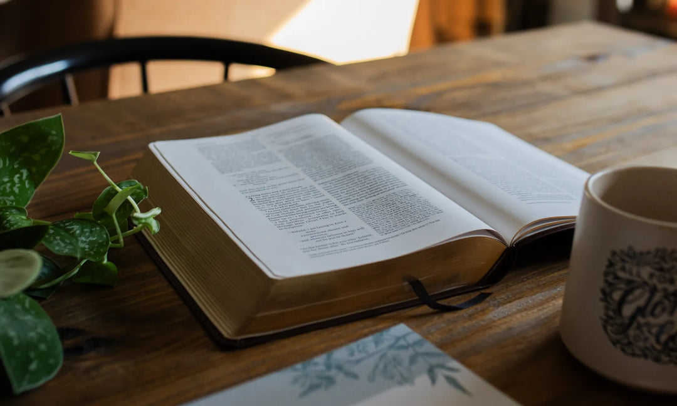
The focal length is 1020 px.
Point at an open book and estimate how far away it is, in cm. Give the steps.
Pixel: (345, 213)
Edges: (149, 237), (582, 183)
Apparent span = sqrt((582 - 149)^2 + (237 - 183)^2) = 436 px
Actual span ≈ 26.2 cm
Depth = focal length * actual span / apparent span = 1020 * 26.2 / 436 = 61.3 cm
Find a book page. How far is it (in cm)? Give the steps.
Pixel: (311, 195)
Edges: (152, 146), (484, 234)
Apparent span = sqrt((484 - 152)^2 + (234 - 146)^2) = 343 px
Actual span ≈ 21.0 cm
Depth = focal length * actual span / apparent span = 1020 * 21.0 / 343 = 62.4 cm
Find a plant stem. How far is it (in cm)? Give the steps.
Pixel: (116, 187)
Edges: (93, 162), (140, 212)
Apparent span = sqrt((140 - 93)^2 + (212 - 162)^2) = 69 px
Actual span ≈ 3.8 cm
Depth = focal length * actual span / apparent span = 1020 * 3.8 / 69 = 56.2 cm
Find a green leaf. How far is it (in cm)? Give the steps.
Pixel: (78, 239)
Edges: (44, 235), (110, 243)
Apparent span = sqrt((110 - 44)^2 + (243 - 235)^2) = 66 px
Actual span ≈ 3.5 cm
Depth = focal length * actual span / apparent span = 1020 * 3.5 / 66 = 54.1 cm
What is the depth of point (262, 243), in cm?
56.0
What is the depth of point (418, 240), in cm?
57.0
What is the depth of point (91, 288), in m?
0.571
